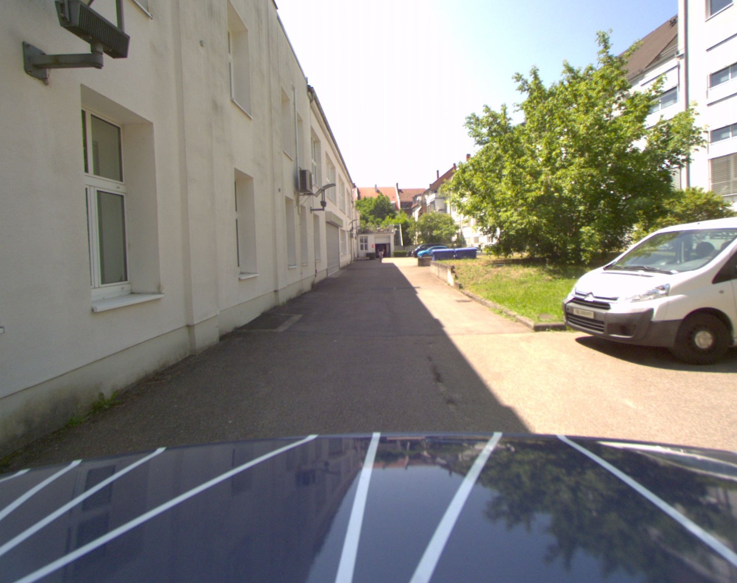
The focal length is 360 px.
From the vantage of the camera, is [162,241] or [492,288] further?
[492,288]

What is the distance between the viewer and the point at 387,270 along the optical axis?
2294 cm

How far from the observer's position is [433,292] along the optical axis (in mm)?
11790

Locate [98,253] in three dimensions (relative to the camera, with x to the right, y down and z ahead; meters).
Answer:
(-3.36, -0.49, 4.51)

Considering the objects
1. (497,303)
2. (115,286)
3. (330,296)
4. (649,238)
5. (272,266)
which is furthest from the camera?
(330,296)

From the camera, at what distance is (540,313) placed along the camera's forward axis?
6.79 meters

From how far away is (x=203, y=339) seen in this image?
585 cm

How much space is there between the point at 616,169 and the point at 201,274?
40.1 feet

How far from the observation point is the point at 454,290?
479 inches

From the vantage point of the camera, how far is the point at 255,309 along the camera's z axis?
27.8 ft

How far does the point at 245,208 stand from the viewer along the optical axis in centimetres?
825

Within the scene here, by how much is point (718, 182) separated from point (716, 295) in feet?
71.5

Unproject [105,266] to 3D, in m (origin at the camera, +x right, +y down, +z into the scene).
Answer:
(-3.43, -0.34, 4.75)

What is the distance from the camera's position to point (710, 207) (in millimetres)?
15730

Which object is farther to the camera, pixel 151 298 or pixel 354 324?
pixel 354 324

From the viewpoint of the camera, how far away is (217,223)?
6.46 m

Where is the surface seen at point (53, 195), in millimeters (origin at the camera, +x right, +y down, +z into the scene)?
(-2874, -882, 3267)

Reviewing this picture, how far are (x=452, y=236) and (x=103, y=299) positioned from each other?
2592 inches

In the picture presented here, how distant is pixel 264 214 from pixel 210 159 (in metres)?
2.96

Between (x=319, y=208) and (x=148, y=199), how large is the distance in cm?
1364

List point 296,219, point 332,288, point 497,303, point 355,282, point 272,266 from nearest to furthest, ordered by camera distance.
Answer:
point 497,303 < point 272,266 < point 296,219 < point 332,288 < point 355,282

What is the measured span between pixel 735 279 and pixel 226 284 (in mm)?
7674

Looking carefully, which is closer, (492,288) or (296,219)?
(492,288)
